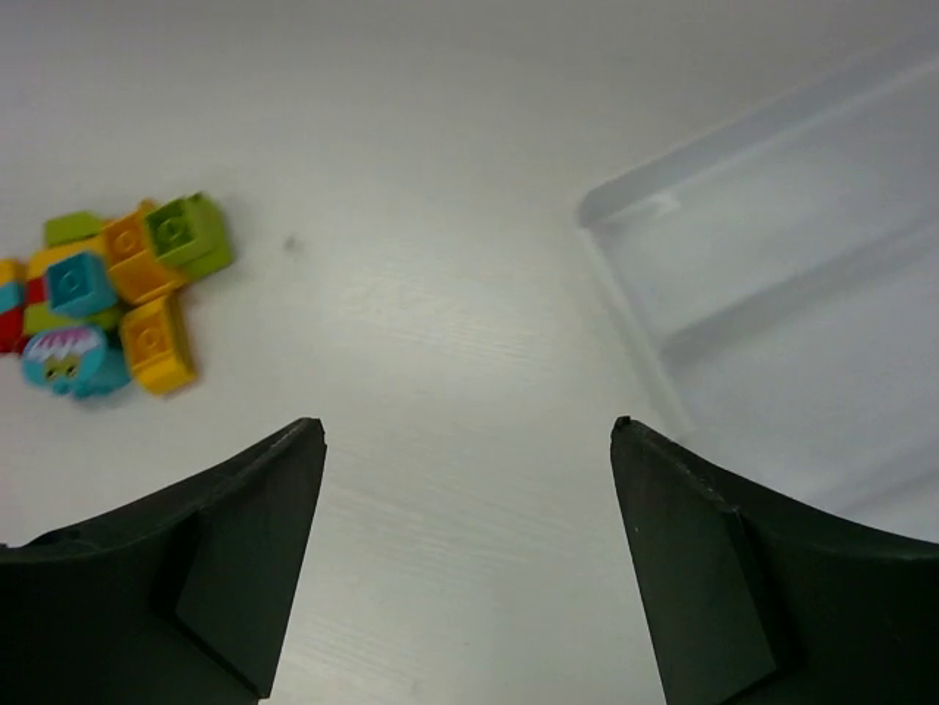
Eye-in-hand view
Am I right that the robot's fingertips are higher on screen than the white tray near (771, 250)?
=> No
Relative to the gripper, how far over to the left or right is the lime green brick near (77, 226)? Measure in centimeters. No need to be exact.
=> Left 26 centimeters
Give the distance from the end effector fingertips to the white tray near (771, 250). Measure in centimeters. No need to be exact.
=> Approximately 24 centimeters
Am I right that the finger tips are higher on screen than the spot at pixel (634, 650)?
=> Yes
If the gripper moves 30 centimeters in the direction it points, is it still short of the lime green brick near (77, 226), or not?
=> No
